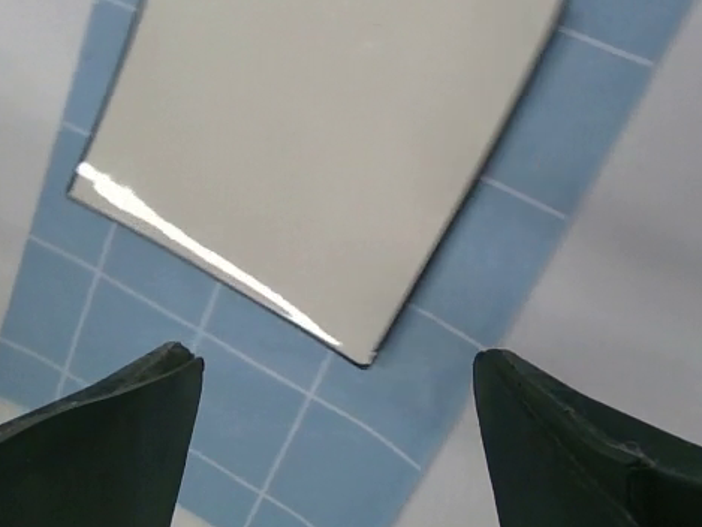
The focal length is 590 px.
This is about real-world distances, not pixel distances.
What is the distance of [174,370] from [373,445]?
25.3 centimetres

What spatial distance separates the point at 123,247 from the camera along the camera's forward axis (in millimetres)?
383

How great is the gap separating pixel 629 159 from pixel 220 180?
0.729 feet

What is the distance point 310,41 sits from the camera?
1.053ft

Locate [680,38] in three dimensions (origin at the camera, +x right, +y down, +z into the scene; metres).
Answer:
(0.159, -0.109, 0.286)

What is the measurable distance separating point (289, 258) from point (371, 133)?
0.084 metres

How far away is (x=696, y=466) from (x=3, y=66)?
0.442 metres

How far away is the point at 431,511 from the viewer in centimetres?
35.4

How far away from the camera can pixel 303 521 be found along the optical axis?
1.244 feet

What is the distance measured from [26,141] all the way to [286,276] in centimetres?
20.6

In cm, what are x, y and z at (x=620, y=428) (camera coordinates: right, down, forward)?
(4.2, 2.5, 9.0)

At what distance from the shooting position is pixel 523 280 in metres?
0.320

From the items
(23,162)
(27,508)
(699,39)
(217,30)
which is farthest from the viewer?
(23,162)

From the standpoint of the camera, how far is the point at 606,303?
31.2 centimetres

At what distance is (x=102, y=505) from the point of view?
89mm

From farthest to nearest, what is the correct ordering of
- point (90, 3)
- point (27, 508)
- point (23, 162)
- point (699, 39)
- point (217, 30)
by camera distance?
point (23, 162) → point (90, 3) → point (217, 30) → point (699, 39) → point (27, 508)

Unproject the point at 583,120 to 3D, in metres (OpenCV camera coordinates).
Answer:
(0.118, -0.073, 0.301)

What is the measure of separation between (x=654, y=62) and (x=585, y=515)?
10.71 inches

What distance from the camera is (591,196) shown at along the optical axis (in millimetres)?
306

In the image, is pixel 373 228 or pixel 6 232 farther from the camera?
pixel 6 232

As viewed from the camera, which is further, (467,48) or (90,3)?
(90,3)

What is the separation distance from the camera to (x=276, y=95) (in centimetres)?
33.0

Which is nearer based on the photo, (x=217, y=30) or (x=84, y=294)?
(x=217, y=30)
